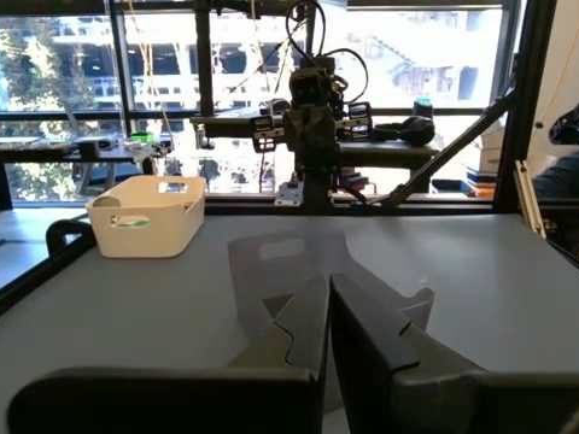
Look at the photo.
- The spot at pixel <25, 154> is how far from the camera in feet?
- 6.9 feet
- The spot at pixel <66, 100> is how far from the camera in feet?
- 9.9 feet
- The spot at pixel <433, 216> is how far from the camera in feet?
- 2.5 feet
